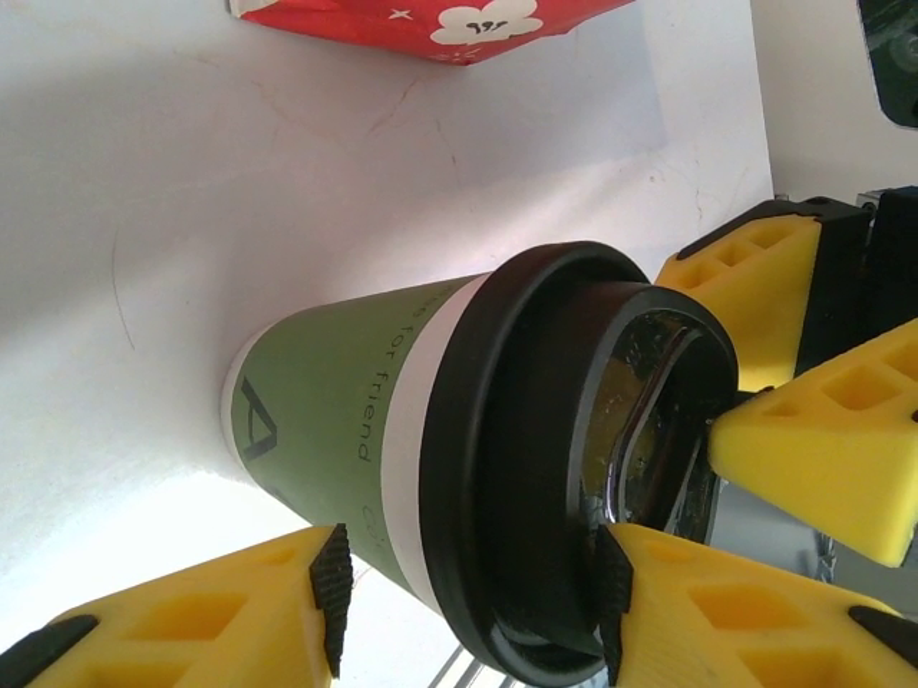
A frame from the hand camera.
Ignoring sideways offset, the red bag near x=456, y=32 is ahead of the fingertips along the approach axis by 0.136 m.
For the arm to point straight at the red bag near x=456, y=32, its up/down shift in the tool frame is 0.084 m up.
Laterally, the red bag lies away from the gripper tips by 0.004 m to the left.
